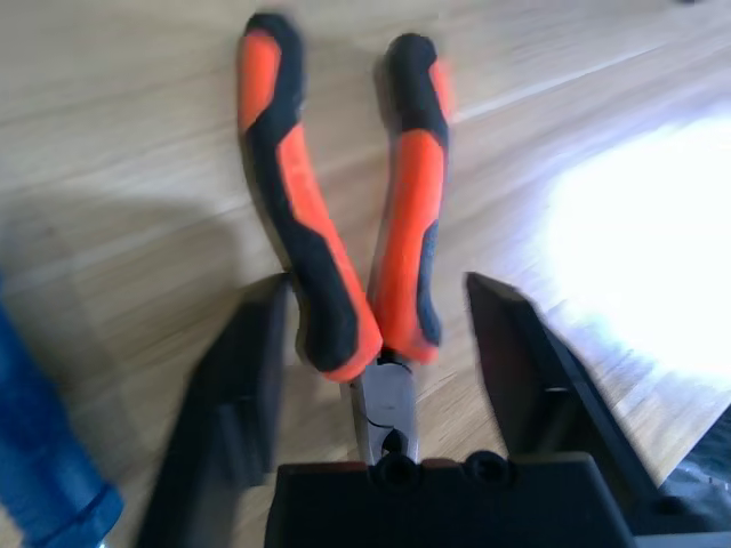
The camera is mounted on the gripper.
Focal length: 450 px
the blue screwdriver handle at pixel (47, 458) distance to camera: 10.5 centimetres.
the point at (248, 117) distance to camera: 12.7 centimetres.
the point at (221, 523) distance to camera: 7.6 centimetres.
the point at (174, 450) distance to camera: 7.4 centimetres.
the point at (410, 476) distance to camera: 6.2 centimetres.
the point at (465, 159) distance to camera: 16.7 centimetres.
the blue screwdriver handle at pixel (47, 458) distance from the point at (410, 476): 9.3 centimetres.
